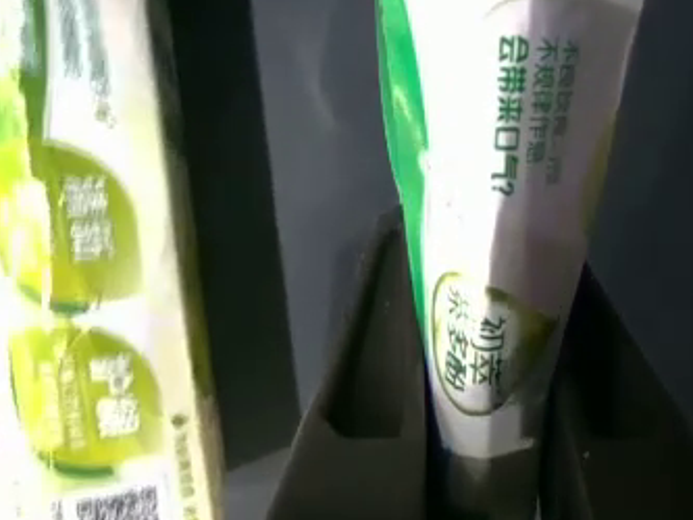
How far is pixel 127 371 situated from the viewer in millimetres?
131

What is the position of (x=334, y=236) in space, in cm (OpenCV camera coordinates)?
(-0.3, -0.6, 18.3)

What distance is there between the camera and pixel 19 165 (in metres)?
0.12

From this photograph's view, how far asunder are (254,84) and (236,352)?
0.07 meters

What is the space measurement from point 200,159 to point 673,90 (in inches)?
5.38

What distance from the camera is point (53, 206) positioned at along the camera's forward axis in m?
0.13

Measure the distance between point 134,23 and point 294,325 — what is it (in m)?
0.09

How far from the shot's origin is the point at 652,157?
0.19 meters

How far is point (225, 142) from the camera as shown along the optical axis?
0.18 m

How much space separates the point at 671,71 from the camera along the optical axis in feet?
0.63

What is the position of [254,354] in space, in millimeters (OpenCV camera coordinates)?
(-24, 25, 185)

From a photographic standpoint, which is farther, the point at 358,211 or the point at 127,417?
the point at 358,211

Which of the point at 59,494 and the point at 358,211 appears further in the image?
the point at 358,211

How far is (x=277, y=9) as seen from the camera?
181 millimetres

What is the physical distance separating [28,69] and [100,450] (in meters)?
0.07

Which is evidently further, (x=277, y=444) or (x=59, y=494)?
(x=277, y=444)

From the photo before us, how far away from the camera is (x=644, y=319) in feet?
0.64

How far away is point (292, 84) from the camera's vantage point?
0.18m

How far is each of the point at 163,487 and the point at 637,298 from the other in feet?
0.45

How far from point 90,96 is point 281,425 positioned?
9.9cm

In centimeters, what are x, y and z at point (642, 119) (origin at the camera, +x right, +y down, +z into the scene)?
(8.7, -4.1, 19.2)
